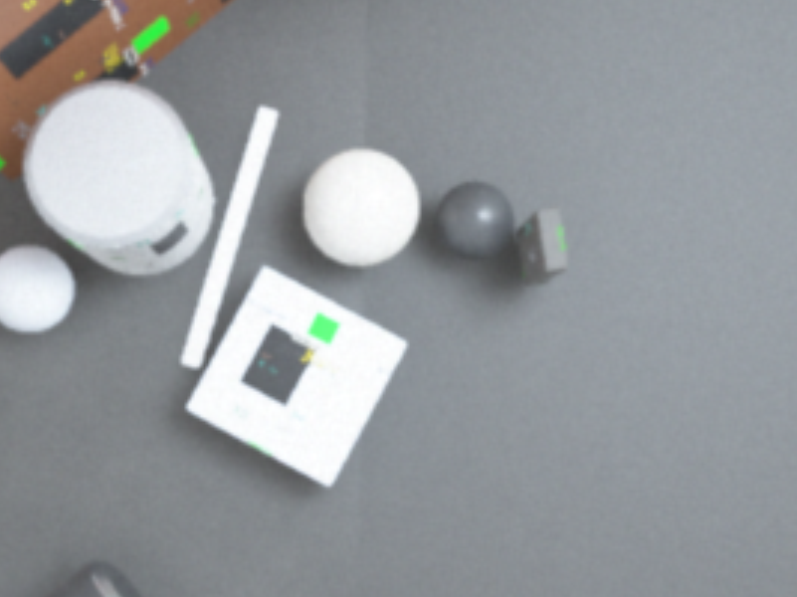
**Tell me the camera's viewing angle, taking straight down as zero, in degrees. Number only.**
6

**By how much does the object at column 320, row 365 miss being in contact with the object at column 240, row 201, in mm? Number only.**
8

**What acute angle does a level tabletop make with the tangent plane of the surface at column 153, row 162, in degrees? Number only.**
0

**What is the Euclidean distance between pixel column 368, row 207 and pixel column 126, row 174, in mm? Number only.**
120

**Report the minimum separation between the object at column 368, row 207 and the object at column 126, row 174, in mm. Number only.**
48

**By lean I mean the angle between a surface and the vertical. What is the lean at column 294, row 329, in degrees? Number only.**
90

